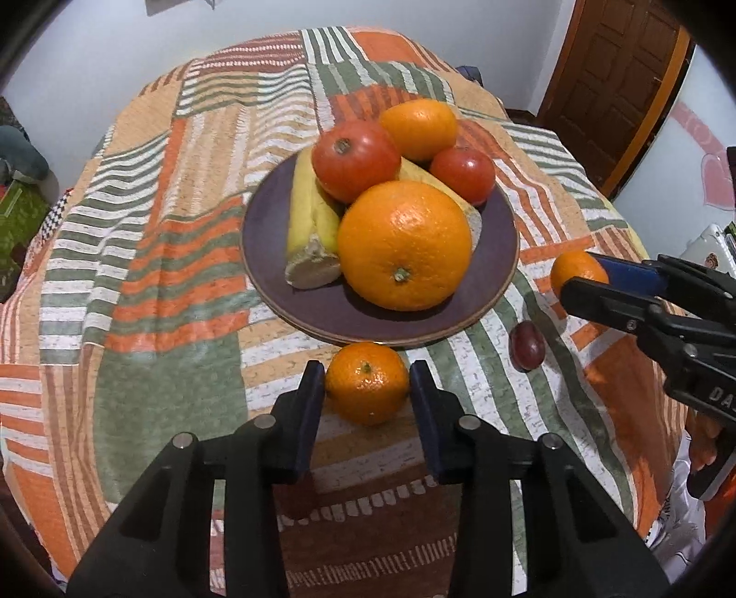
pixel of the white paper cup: no white paper cup in this image
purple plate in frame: 1
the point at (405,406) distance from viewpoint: 130 millimeters
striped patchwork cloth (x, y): (152,258)
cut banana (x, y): (311,230)
